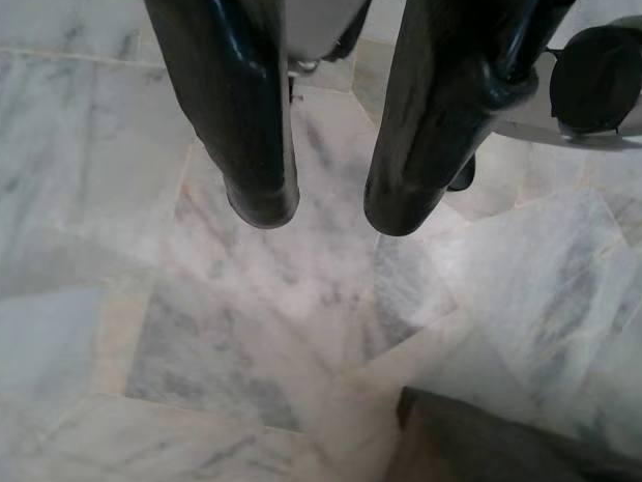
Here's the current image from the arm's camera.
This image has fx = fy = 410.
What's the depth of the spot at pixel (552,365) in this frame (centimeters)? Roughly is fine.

Depth: 75 cm.

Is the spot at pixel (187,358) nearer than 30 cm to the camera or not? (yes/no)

No.

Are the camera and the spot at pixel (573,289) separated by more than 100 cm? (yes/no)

No.

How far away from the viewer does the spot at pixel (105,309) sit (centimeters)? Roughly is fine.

About 61 cm.

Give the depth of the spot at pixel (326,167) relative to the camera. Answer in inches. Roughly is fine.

About 25 in.

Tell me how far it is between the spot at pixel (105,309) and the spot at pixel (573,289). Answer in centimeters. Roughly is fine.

~79 cm

